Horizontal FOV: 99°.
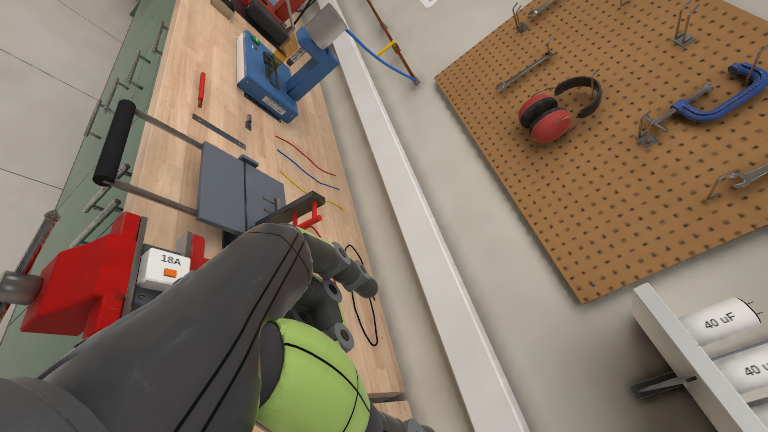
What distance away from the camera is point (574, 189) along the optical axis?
79.5 centimetres

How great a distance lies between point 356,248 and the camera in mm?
1069

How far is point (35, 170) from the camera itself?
124.7 centimetres

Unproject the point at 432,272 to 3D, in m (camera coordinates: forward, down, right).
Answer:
(0.897, 0.153, 0.131)

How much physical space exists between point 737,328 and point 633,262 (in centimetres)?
26.7

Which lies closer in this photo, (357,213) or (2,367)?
(2,367)

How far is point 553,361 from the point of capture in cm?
71.2

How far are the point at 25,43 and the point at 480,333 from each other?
2221mm

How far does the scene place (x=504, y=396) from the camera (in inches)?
27.36

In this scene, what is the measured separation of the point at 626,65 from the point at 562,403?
816 mm

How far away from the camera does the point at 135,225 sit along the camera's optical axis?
379mm

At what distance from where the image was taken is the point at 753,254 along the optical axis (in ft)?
1.975

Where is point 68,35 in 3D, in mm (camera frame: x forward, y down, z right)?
(1695, -922, -1611)

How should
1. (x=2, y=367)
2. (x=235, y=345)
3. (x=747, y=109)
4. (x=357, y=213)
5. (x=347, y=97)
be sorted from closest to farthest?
(x=235, y=345), (x=747, y=109), (x=2, y=367), (x=357, y=213), (x=347, y=97)

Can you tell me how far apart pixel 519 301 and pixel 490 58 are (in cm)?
78.8

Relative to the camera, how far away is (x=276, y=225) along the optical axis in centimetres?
13.4

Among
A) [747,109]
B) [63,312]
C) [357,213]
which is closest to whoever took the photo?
[63,312]

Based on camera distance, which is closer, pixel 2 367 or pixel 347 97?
pixel 2 367

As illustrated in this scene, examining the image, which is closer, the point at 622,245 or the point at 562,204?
the point at 622,245

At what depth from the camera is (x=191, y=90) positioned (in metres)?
0.807

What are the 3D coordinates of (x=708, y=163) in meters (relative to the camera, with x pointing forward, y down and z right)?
(0.669, -0.106, 0.654)

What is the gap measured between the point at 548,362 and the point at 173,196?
0.823 meters

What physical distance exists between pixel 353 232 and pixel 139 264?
767 mm
